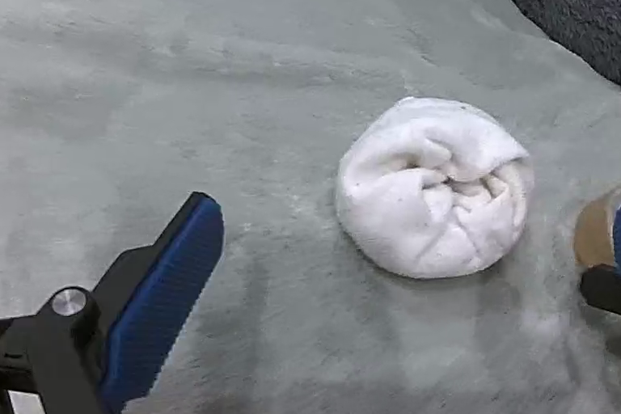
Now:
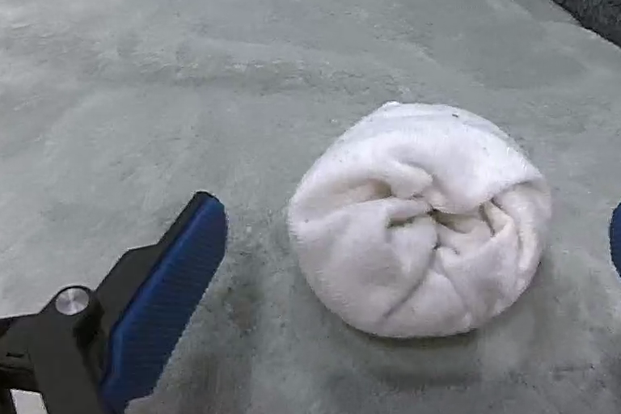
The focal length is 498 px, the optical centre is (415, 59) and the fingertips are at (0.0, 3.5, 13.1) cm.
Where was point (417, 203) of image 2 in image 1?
[437, 173]
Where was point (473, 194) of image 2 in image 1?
[481, 166]
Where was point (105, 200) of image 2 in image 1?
[174, 177]
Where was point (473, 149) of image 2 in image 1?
[480, 132]
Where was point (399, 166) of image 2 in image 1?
[429, 144]
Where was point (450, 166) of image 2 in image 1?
[464, 144]
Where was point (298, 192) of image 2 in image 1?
[350, 164]
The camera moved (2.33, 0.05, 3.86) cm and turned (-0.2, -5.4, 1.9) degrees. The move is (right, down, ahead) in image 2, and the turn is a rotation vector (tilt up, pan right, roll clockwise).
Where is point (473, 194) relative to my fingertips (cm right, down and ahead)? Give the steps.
Same point in image 1: (481, 166)
Lens distortion: small
Without the rotation = (481, 166) rotated by (0.2, 5.4, -1.9) degrees = (533, 163)
Parallax in x = 533 - 473 = 60 px
Pixels from centre = 533 - 415 = 118 px
Depth = (focal length * move right - pixels from centre * move ahead) / parallax = (498 * 2.33 - 118 * 3.86) / 60 = (1160.34 - 455.48) / 60 = 704.86 / 60 = 11.7 cm
Right of the camera = (x - centre x) * depth / focal length = (473 - 415) * 11.7 / 498 = 1.4 cm
Down from the camera = (y - centre y) * depth / focal length = (194 - 59) * 11.7 / 498 = 3.2 cm
Offset = (right, down, depth) - fingertips = (1.4, 3.2, 11.7) - (0.0, 3.5, 13.1) = (1.4, -0.3, -1.4) cm
Between the fingers? yes
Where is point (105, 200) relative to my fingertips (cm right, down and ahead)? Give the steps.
Same point in image 1: (174, 177)
Lens distortion: too large to triangulate
Depth by eye: about 11.7 cm
Right of the camera: about -8.8 cm
Down from the camera: about 4.0 cm
Offset = (right, down, depth) - fingertips = (-8.8, 4.0, 11.7) - (0.0, 3.5, 13.1) = (-8.8, 0.5, -1.4) cm
Between the fingers? no
